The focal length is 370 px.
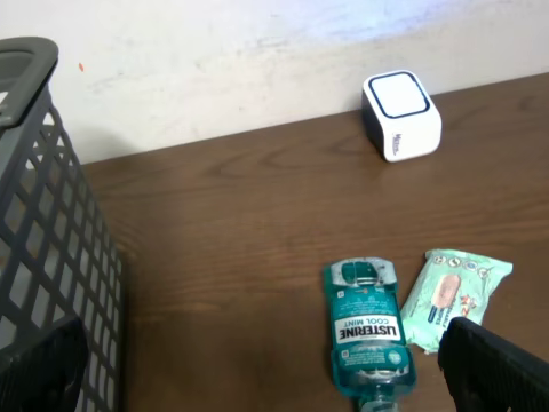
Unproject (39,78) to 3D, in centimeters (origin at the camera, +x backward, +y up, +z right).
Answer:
(-24.9, 8.8, -16.3)

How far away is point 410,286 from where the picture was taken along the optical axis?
41.3 cm

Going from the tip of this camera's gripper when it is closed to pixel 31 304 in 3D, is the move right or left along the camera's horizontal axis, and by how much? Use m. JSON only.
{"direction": "left", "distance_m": 0.142}

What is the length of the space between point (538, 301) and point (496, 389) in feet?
1.267

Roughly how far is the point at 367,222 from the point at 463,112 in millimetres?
306

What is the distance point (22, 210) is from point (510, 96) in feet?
2.408

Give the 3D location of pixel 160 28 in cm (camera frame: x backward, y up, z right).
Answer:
(-53.7, 26.1, -16.8)

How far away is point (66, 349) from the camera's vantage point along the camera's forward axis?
0.092 metres

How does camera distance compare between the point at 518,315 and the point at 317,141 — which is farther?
the point at 317,141

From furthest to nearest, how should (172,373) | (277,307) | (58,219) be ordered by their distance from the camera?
(277,307), (172,373), (58,219)

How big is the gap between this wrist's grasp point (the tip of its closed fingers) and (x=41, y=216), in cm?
22.2

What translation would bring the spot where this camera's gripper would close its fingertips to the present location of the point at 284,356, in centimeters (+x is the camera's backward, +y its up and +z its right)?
(-27.7, -11.7, 1.4)

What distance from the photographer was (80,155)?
25.61 inches

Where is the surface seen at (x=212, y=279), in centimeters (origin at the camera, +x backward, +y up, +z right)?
(-44.9, -9.0, -7.6)

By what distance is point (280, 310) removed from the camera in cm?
41.0

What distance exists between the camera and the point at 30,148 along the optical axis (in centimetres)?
22.4

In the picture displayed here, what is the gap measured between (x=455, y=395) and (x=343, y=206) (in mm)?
427

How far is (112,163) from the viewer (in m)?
0.652

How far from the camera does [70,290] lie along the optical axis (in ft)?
0.886

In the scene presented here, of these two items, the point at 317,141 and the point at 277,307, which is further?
the point at 317,141

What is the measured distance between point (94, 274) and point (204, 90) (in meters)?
0.382

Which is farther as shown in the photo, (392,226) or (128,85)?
(128,85)

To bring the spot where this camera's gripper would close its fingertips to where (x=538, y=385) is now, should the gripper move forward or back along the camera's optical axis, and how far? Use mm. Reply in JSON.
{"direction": "back", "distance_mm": 31}

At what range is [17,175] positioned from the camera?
0.668 ft

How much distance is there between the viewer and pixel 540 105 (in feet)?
2.044

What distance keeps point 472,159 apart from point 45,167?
538 mm

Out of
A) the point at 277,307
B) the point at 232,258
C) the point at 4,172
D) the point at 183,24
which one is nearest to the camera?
the point at 4,172
